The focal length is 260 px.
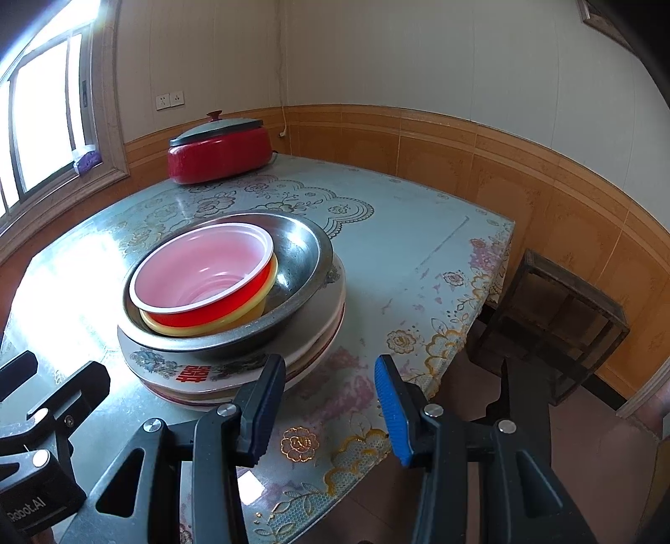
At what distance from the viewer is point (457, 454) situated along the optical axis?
2.16 inches

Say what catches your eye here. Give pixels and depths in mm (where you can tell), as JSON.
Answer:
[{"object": "yellow bowl", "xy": [251, 309], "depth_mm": 161}, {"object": "dark wooden stool", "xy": [552, 309]}, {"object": "steel bowl", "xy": [302, 246], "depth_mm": 221}, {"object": "floral tablecloth", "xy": [418, 251], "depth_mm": 331}, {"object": "grey lid", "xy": [222, 127], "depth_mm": 530}]

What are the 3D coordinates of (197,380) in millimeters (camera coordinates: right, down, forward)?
(-79, 52, 134)

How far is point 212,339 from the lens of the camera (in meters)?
0.13

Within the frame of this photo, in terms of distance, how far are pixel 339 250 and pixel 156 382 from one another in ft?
0.86

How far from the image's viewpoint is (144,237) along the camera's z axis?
0.39m

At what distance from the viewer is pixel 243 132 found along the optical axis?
570mm

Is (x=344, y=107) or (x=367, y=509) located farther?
(x=344, y=107)

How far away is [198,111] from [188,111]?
0.07 m

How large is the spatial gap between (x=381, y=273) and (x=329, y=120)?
1482 millimetres

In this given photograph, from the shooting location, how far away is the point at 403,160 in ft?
3.91

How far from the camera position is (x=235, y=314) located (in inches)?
6.00

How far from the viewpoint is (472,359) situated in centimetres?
112.2

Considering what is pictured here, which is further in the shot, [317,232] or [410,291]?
[410,291]

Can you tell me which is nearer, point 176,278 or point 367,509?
point 176,278

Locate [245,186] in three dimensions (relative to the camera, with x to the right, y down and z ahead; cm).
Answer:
(-19.9, -25.4, 55.4)

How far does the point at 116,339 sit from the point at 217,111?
0.69 meters

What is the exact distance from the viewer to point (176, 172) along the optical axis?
1.860 feet
